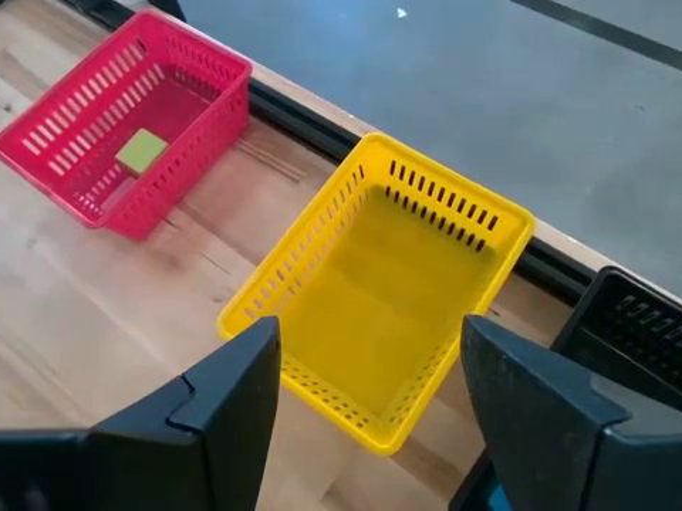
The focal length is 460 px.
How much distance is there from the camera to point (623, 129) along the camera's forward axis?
1279 mm

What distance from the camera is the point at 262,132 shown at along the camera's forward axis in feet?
1.181

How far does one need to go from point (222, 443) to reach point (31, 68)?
18.08 inches

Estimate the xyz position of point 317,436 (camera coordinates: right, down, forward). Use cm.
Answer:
(-1.4, 10.9, 27.6)

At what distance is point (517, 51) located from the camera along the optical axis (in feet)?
4.557

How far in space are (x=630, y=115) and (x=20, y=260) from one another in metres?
1.478

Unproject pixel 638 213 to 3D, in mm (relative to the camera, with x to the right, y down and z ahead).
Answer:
(759, -107, 1184)

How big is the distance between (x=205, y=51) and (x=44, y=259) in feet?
0.623

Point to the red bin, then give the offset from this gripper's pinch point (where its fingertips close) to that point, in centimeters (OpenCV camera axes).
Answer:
(125, 131), offset (-17.9, -11.8, 25.1)

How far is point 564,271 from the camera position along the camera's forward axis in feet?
0.940

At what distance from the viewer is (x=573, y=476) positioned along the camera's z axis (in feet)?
0.217

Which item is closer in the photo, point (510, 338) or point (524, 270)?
point (510, 338)

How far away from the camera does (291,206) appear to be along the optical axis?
1.097ft

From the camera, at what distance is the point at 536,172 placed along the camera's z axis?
1.237 metres

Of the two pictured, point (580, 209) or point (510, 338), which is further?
point (580, 209)

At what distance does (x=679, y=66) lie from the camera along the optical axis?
4.454 feet

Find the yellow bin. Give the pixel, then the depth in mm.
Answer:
(377, 307), 301 mm

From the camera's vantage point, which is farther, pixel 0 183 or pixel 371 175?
pixel 0 183

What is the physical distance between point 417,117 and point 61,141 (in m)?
1.109
